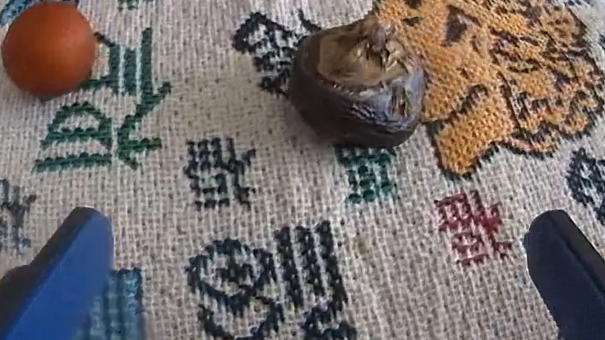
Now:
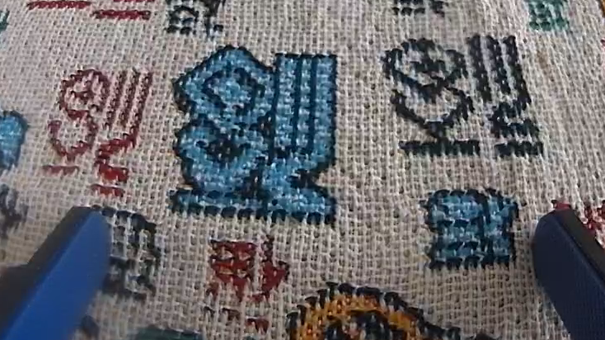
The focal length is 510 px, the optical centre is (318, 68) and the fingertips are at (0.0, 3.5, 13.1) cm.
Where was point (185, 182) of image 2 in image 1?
out of view
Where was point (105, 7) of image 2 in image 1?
out of view
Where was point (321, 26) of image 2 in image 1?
[123, 235]
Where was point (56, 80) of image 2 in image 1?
out of view
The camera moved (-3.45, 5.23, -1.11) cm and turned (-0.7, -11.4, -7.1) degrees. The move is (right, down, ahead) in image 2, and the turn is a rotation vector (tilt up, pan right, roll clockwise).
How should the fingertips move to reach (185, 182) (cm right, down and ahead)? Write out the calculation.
Same point in image 1: out of view, so can't triangulate
Estimated depth ≈ 12.2 cm
Right of the camera = (x − centre x) × depth ÷ focal length = (185 − 318) × 12.2 ÷ 510 = -3.2 cm
Down from the camera = (y − centre y) × depth ÷ focal length = (182 − 68) × 12.2 ÷ 510 = 2.7 cm
From the fingertips = (right, down, depth) − fingertips = (-3.2, 2.7, 12.2) − (0.0, 3.5, 13.1) = (-3.2, -0.8, -0.9) cm
If I closed now, would that point be between the fingertips? maybe
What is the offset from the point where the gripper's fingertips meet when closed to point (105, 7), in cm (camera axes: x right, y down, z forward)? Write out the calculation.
Same point in image 1: out of view, so can't triangulate
Estimated depth ≈ 15.8 cm
Right of the camera ≈ -7.1 cm
Down from the camera ≈ -2.0 cm
From the fingertips = (right, down, depth) − fingertips = (-7.1, -2.0, 15.8) − (0.0, 3.5, 13.1) = (-7.1, -5.5, 2.7) cm
If I closed now, would that point be between the fingertips? no
